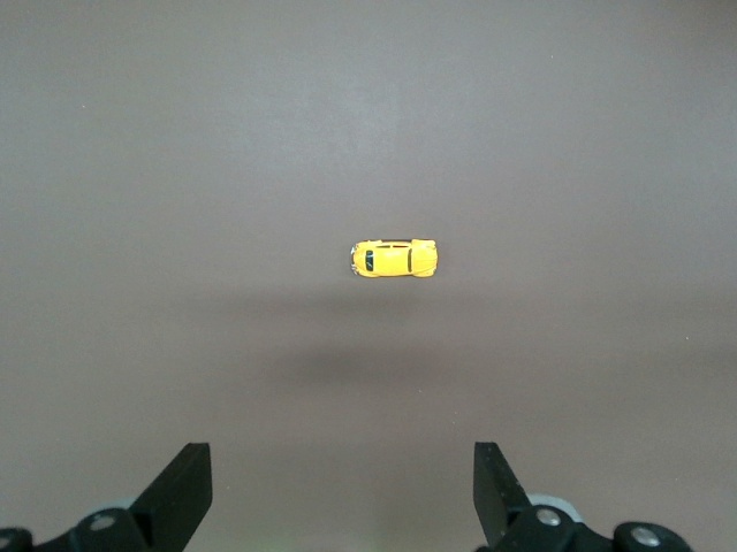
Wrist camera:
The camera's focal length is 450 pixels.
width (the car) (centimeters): 4
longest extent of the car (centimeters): 11
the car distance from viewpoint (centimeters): 55
